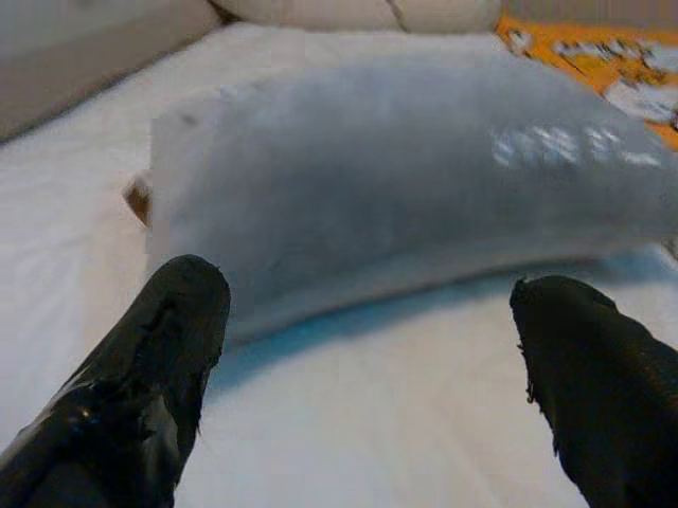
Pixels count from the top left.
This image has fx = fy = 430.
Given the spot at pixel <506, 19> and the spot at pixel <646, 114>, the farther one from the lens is the spot at pixel <506, 19>.
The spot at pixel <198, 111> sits 31 cm from the camera.
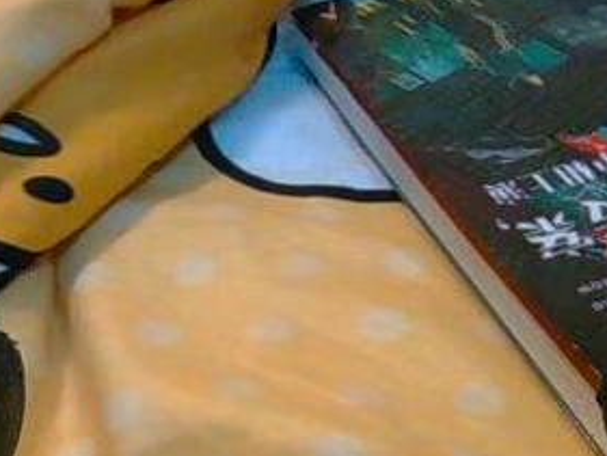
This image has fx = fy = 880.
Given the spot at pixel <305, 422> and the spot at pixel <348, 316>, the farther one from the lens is the spot at pixel <348, 316>.
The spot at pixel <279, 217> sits 25 cm from the camera.
